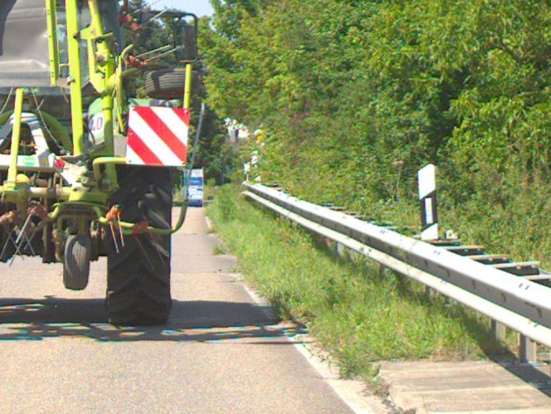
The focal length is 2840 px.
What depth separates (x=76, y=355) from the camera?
19.2 m

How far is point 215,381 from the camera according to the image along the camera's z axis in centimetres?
1764

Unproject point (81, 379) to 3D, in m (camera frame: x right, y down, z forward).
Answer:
(-1.20, 1.06, 17.49)

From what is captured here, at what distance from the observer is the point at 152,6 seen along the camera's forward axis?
20.6m

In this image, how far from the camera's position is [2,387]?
663 inches

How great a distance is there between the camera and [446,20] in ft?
110

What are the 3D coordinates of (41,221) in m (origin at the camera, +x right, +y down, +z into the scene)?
(-1.69, 0.10, 20.48)

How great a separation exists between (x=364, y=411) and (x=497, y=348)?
2384mm

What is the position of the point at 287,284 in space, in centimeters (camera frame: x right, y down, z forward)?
(12, 75, 2773)

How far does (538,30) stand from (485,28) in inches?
103

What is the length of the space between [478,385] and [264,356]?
3.25 m

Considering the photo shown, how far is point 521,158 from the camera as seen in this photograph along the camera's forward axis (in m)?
32.2

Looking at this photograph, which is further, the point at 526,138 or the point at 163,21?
the point at 526,138

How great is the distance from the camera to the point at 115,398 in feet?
53.6

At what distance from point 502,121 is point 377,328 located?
41.7 ft

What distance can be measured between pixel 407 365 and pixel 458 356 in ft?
1.10

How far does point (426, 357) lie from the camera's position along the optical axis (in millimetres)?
18002

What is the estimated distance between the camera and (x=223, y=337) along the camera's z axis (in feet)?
69.5

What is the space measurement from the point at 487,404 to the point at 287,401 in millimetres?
1425
